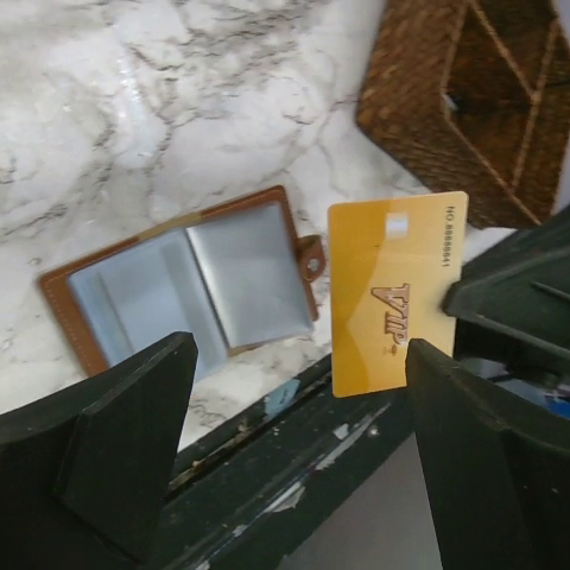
Would choosing the thin yellow card located at 396,249 be an error if the request was for whichever of the thin yellow card located at 396,249 and the wallet located at 223,273 is further right in the image?
[A] no
[B] yes
Answer: A
If this were one lens of a stereo pair, which would show the smaller disparity between left and right images: the wallet located at 223,273 or the thin yellow card located at 396,249?
[A] the wallet
[B] the thin yellow card
Answer: A
From the camera's view, a person staring at the wallet located at 223,273 hears 'look at the thin yellow card located at 396,249'. Which way do they turn, right or left?
[A] left
[B] right
Answer: B
